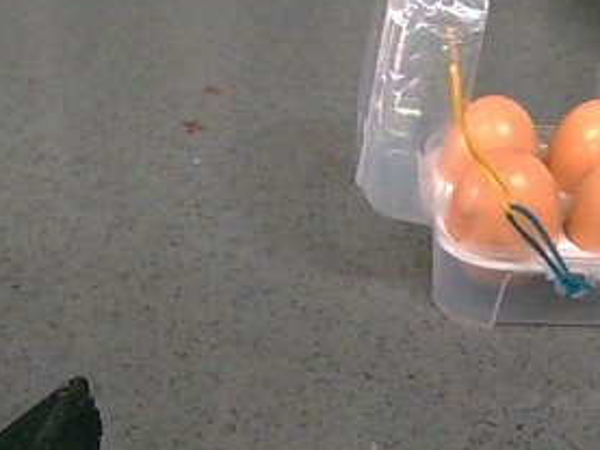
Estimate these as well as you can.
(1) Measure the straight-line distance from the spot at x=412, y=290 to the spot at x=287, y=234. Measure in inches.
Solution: 2.5 inches
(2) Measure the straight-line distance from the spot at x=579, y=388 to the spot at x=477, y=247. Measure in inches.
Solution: 2.4 inches
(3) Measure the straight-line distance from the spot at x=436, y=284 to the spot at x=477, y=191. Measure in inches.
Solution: 1.7 inches
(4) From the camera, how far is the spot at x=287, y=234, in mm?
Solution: 378 millimetres from the camera.
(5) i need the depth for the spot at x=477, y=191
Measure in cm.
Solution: Looks like 30.9 centimetres.
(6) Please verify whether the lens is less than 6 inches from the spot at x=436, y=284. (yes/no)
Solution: No
